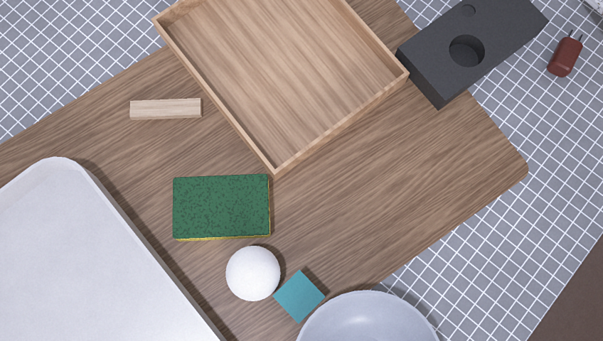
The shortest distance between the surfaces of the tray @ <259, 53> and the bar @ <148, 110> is 0.009 meters.
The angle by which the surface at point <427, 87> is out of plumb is 0 degrees.
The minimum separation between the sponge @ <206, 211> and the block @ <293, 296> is 0.050 meters.
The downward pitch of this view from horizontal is 76 degrees.
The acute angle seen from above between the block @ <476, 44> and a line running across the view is 38 degrees.
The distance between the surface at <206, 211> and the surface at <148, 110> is 0.143 meters.
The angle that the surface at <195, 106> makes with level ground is 0 degrees.
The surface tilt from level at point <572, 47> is 0 degrees.
